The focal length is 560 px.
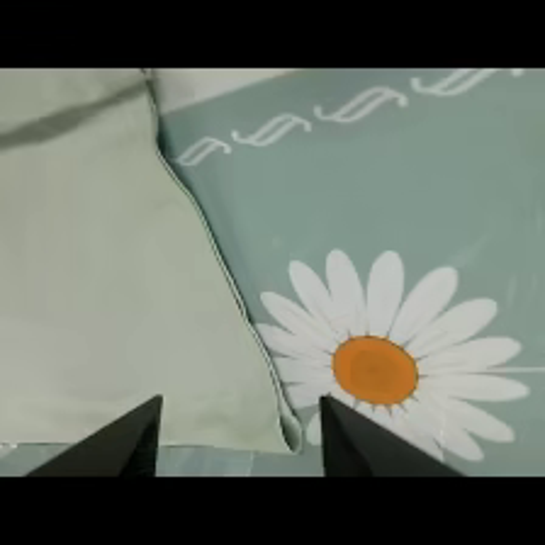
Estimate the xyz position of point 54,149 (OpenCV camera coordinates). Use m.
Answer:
(-0.087, -0.074, 0.267)

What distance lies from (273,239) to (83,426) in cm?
21.3

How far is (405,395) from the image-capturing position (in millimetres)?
251

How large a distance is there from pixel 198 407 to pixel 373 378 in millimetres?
110

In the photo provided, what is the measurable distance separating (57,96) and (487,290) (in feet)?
0.658

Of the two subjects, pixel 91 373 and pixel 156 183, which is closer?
pixel 156 183

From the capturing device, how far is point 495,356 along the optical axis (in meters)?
0.223

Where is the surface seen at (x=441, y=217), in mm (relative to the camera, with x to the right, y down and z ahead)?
(75, -32, 205)

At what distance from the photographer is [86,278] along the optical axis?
301mm

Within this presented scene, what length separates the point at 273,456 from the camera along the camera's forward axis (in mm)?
315

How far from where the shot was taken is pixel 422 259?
8.50 inches

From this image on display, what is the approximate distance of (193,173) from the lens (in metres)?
0.241

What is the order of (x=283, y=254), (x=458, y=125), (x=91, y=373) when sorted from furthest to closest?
(x=91, y=373) → (x=283, y=254) → (x=458, y=125)

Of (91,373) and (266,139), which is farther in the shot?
(91,373)

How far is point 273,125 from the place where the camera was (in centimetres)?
21.5

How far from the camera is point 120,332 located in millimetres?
312

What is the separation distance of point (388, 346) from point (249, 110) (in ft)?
0.376

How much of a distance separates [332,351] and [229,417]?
84 millimetres

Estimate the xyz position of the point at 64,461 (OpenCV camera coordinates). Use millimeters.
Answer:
(-43, 39, 138)

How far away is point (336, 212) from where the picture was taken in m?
0.221

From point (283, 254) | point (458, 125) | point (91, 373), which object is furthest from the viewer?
point (91, 373)

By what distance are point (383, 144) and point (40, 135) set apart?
0.162 meters
